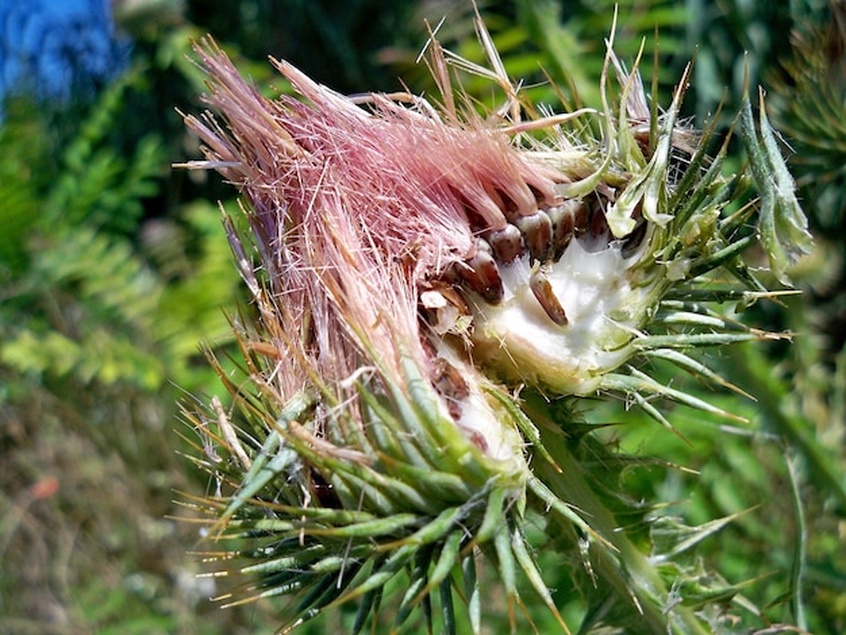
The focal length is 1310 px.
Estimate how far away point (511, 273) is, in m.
0.115
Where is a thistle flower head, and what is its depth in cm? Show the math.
Pixel: (450, 322)
Edges: (276, 593), (612, 58)
Apparent span = √((612 − 276)² + (593 − 58)²) = 632 px
Actual span ≈ 5.5 cm
Distance = focal length × actual span ÷ apparent span = 1310 × 5.5 ÷ 632 = 11.4 cm
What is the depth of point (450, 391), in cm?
11.0
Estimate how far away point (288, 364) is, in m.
0.113
